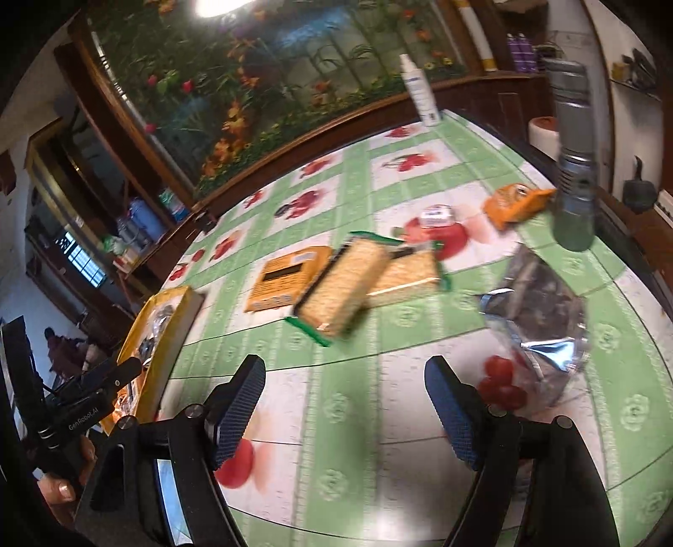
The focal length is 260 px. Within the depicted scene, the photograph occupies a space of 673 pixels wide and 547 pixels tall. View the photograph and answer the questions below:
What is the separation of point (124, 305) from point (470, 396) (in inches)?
160.25

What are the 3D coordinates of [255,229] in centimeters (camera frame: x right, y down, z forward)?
(-17.6, -11.9, 48.7)

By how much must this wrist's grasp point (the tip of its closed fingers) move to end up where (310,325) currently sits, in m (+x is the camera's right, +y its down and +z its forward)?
(-0.026, -0.009, 0.065)

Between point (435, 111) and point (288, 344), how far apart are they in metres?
0.532

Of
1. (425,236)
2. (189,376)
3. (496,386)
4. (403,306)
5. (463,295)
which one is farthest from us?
(189,376)

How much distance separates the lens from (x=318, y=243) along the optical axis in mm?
333

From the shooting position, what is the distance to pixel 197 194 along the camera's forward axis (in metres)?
1.387

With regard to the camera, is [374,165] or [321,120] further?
[321,120]

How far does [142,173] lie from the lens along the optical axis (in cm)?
122.6

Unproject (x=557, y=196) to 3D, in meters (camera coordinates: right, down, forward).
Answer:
(0.170, -0.075, 0.144)

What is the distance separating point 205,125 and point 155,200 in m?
0.640

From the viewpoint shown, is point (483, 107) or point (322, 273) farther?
point (483, 107)

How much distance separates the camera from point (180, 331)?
34.3 centimetres

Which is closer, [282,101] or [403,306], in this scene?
[403,306]

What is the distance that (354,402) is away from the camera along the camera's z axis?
0.569 feet

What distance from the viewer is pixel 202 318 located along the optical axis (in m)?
0.362

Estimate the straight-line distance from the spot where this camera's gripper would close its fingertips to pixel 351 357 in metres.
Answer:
0.073

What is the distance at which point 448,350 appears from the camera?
165mm

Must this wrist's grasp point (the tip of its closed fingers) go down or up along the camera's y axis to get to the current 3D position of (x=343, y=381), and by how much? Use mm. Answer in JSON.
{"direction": "down", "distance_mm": 33}

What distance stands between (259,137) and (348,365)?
1.408 meters

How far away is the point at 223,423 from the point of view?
0.223 ft

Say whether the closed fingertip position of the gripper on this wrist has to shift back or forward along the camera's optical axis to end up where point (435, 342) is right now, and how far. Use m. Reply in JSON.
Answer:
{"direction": "forward", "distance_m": 0.045}

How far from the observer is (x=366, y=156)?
47.5cm

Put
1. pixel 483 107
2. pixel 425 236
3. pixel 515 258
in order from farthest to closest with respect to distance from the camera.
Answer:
pixel 483 107
pixel 425 236
pixel 515 258

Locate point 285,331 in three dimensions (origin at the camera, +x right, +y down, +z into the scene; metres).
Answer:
(-0.058, 0.042, 0.253)

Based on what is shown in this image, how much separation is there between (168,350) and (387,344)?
323mm

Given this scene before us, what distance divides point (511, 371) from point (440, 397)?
0.080 meters
